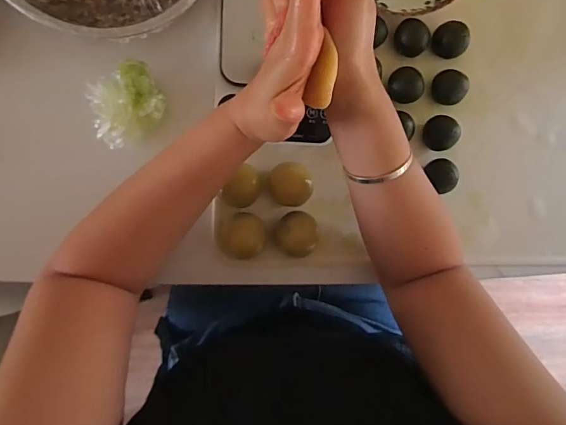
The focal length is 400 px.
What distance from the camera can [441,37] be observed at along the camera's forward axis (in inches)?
17.58

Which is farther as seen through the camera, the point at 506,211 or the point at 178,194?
the point at 506,211

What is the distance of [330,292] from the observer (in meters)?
0.626

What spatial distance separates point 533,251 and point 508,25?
0.901ft

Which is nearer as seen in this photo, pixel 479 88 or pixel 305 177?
pixel 305 177

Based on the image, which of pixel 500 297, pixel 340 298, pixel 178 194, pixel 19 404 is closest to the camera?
pixel 19 404

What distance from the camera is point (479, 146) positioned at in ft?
1.537

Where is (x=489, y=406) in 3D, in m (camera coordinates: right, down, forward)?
(0.140, 0.132, 0.273)

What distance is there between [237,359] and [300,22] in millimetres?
441

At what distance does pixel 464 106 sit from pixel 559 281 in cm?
106.4

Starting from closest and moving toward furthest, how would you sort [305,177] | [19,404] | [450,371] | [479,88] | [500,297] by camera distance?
[19,404] < [450,371] < [305,177] < [479,88] < [500,297]

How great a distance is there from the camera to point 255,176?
417 millimetres

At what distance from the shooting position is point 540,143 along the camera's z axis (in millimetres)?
485

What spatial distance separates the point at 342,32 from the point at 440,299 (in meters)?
0.230

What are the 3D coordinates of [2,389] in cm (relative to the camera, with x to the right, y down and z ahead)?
(-18.2, 11.5, 26.6)

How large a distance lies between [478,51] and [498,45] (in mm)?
27

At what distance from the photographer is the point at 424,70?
1.508ft

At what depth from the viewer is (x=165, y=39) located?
44.6 centimetres

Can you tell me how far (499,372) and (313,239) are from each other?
8.02 inches

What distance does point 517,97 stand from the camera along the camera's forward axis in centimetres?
48.1

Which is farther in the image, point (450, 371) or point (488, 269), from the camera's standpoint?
point (488, 269)

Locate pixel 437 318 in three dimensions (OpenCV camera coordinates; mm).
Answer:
(128, 88, 333)

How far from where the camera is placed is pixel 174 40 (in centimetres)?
44.6
